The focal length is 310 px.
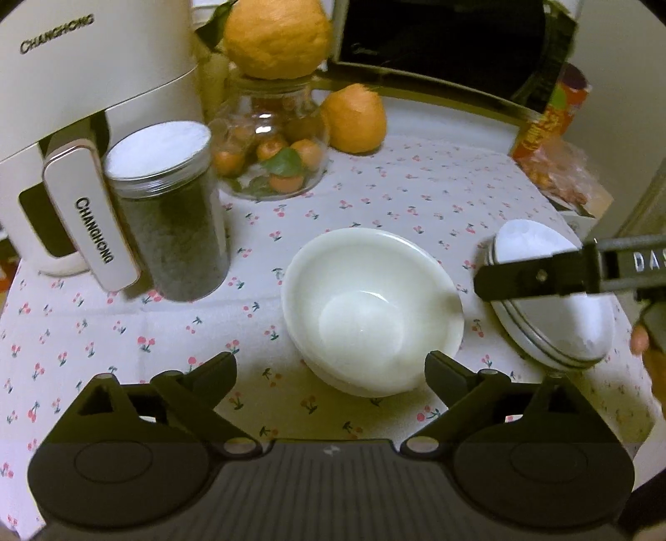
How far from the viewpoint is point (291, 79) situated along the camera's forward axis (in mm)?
229

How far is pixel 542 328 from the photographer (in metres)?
0.252

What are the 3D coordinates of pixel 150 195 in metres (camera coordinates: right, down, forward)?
(-0.099, -0.049, 0.145)

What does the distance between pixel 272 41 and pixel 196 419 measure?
24.8 cm

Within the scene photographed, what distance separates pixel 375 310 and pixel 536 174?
0.713 metres

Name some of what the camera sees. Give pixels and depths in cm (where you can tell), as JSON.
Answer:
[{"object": "white CHANGHONG appliance", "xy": [75, 136]}, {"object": "dark-filled jar", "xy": [171, 209], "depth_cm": 16.1}]

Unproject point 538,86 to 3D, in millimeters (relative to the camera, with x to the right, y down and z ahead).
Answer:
(388, -366, 388)

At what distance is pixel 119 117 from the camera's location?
6.06 inches

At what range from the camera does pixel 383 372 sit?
20.7cm

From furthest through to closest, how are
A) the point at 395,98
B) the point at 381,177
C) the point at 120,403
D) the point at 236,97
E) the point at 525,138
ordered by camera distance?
1. the point at 525,138
2. the point at 395,98
3. the point at 381,177
4. the point at 236,97
5. the point at 120,403

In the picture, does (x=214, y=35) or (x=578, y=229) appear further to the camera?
(x=578, y=229)

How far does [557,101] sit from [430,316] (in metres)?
0.656

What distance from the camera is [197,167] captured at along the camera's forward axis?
156mm

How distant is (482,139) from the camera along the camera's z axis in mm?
531

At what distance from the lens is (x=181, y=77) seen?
18.2 centimetres

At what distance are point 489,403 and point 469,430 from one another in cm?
1.4

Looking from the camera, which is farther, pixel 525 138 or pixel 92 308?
pixel 525 138

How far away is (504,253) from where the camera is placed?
11.46 inches
